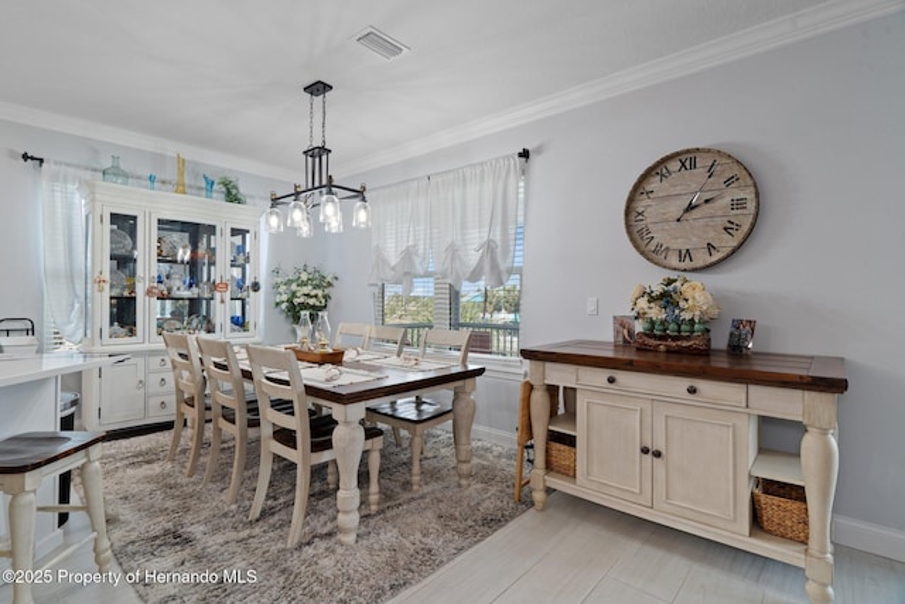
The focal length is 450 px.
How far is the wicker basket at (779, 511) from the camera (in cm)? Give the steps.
Endpoints: (779, 481), (779, 537)
True size ≈ 23.5 cm
Apparent size = 537 - 481 = 56 px
Depth = focal length * true size / apparent size = 450 * 23.5 / 56 = 188.8 cm
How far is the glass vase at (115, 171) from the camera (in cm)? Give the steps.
Endpoints: (115, 155), (115, 183)
True size ≈ 23.9 cm
Apparent size = 183 - 155 = 28 px
Depth = focal length * true size / apparent size = 450 * 23.9 / 28 = 384.1 cm
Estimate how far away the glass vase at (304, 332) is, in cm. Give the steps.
Endpoints: (303, 310), (303, 349)
True size ≈ 27.5 cm
Apparent size = 349 - 310 = 39 px
Depth = focal length * true size / apparent size = 450 * 27.5 / 39 = 317.3 cm
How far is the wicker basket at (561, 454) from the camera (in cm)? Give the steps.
Endpoints: (561, 432), (561, 474)
True size ≈ 23.4 cm
Apparent size = 474 - 432 = 42 px
Depth = focal length * true size / apparent size = 450 * 23.4 / 42 = 250.7 cm
